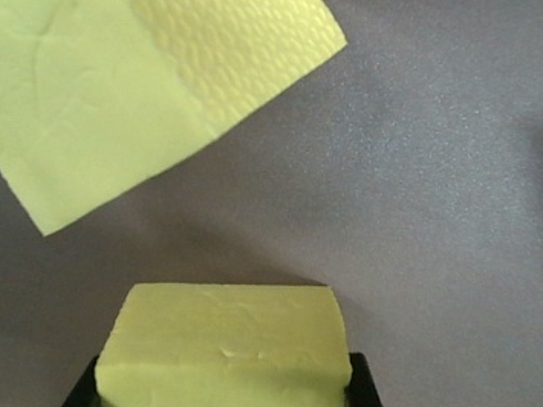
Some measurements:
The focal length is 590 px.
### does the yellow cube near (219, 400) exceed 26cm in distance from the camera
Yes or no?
no

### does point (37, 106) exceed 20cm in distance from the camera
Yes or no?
no

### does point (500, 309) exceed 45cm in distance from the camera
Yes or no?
no

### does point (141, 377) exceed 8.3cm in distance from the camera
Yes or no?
yes

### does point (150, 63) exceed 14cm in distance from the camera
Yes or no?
no

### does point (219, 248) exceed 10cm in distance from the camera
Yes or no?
yes

